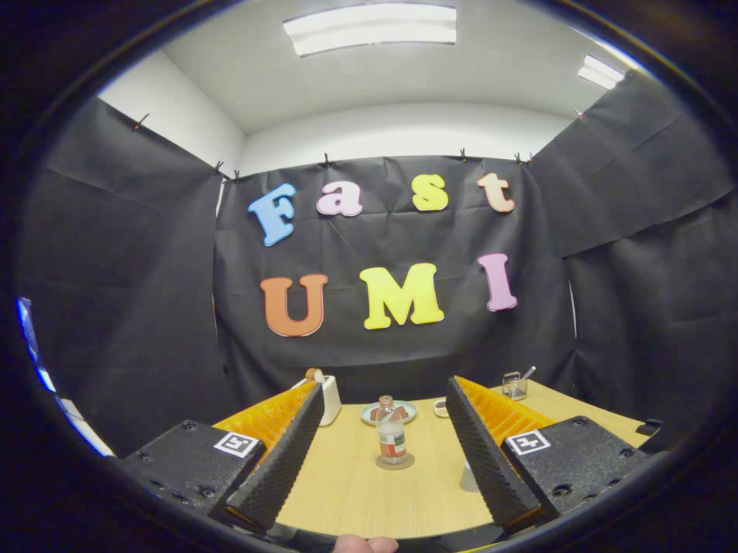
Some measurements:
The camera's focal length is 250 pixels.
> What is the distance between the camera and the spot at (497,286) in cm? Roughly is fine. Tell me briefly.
107cm or so.
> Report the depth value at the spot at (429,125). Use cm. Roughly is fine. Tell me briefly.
It's 180cm away.
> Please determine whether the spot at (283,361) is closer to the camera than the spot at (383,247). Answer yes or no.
Yes.
